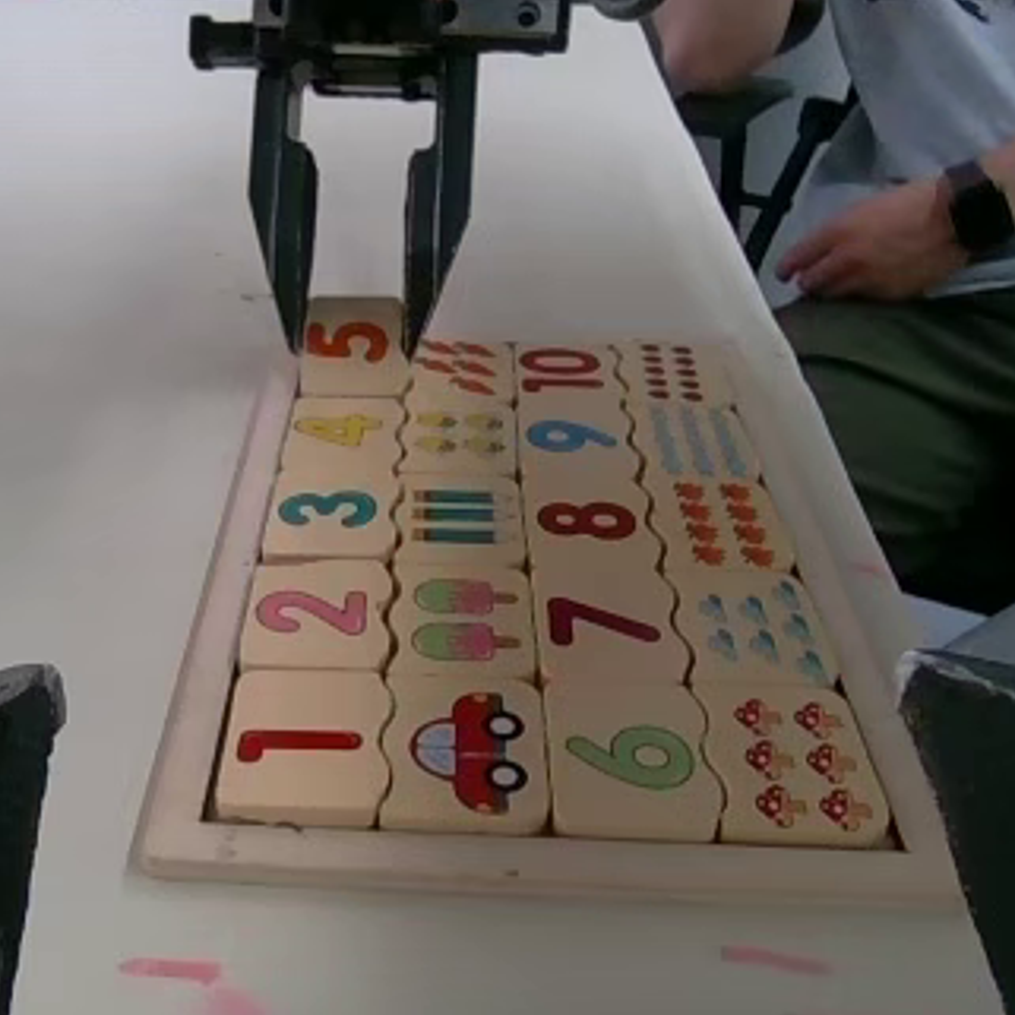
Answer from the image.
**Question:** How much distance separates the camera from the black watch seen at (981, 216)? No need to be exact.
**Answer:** 36 in

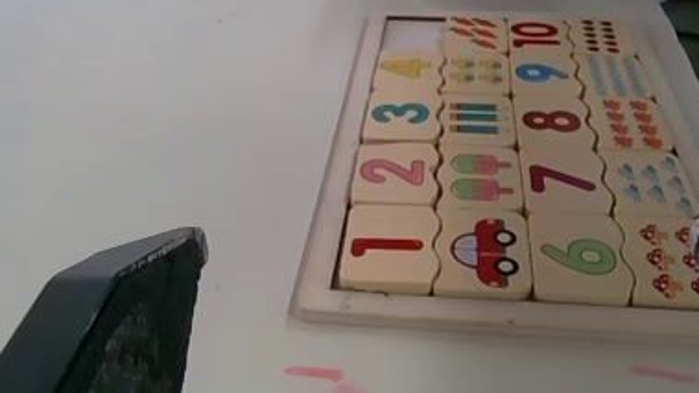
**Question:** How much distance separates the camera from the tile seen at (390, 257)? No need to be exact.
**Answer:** 9 in

